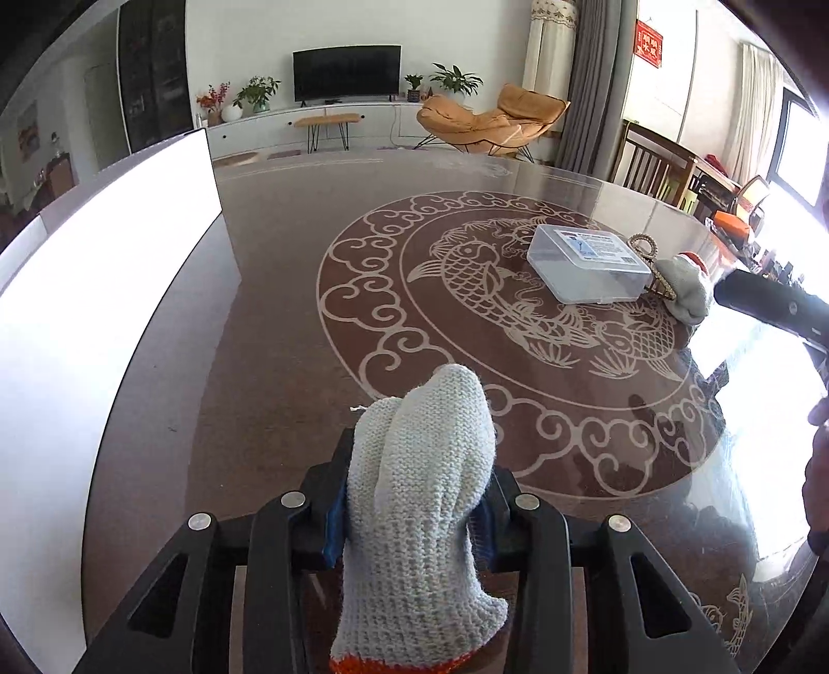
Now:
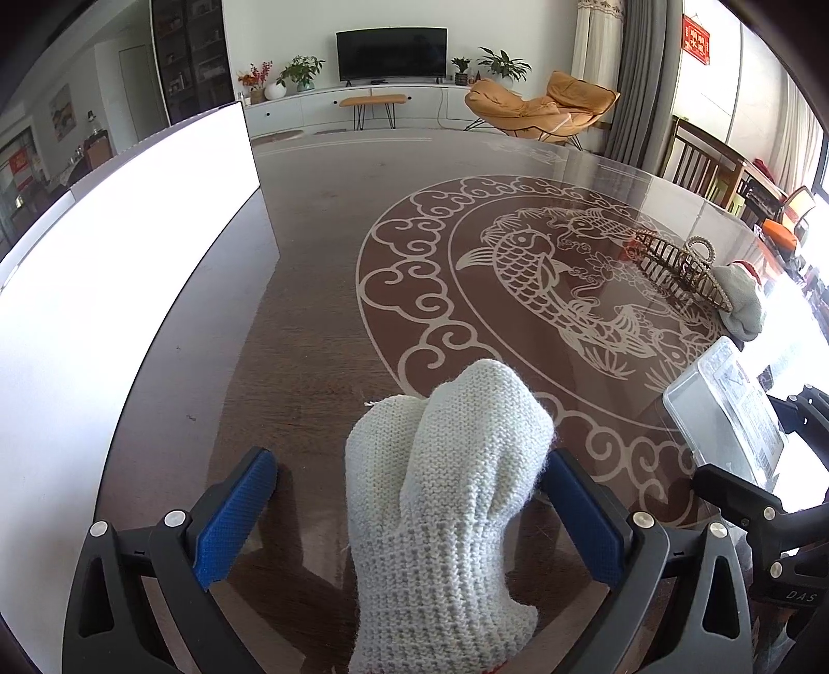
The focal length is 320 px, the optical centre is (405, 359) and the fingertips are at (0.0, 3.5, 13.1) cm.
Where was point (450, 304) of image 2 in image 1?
[403, 313]
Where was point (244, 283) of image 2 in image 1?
[212, 303]
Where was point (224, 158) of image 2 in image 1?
[188, 185]
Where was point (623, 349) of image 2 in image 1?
[567, 341]
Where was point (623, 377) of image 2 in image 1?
[568, 366]
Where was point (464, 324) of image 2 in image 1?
[417, 330]
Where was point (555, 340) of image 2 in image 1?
[501, 338]
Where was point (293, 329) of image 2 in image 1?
[260, 343]
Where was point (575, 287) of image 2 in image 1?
[519, 290]
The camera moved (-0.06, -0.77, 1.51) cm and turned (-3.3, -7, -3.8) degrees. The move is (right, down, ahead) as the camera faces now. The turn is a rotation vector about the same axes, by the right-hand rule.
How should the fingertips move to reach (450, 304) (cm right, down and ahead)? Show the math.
Same point in image 1: (403, 313)
Lens distortion: small
With the camera's turn undone = (403, 313) rotated by (3.3, 7, 3.8) degrees = (446, 295)
Parallax in y = 295 - 304 = -9 px, too small to triangulate
Depth by eye ≈ 16.6 cm
Right of the camera = (x - centre x) · depth / focal length = (450 - 405) · 16.6 / 320 = 2.3 cm
Down from the camera = (y - centre y) · depth / focal length = (304 - 359) · 16.6 / 320 = -2.9 cm
From the fingertips = (right, down, depth) - fingertips = (2.3, -2.9, 16.6) - (0.0, 3.5, 13.1) = (2.3, -6.4, 3.5) cm
Between the fingers? no
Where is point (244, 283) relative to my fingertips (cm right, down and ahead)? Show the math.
Same point in image 1: (212, 303)
Lens distortion: too large to triangulate
Depth by eye ≈ 18.1 cm
Right of the camera ≈ -10.2 cm
Down from the camera ≈ -4.9 cm
From the fingertips = (right, down, depth) - fingertips = (-10.2, -4.9, 18.1) - (0.0, 3.5, 13.1) = (-10.2, -8.4, 5.0) cm
Between the fingers? no
